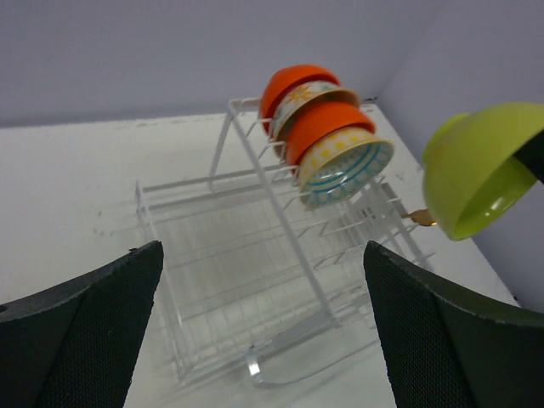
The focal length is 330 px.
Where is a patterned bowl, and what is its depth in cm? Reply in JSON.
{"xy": [344, 176], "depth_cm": 42.5}
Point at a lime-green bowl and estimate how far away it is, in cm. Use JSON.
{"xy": [474, 180], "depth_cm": 20.1}
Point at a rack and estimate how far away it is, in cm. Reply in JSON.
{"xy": [263, 274], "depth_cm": 58.8}
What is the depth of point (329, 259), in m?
0.649
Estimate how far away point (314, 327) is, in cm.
56.4
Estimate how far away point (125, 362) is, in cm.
11.3
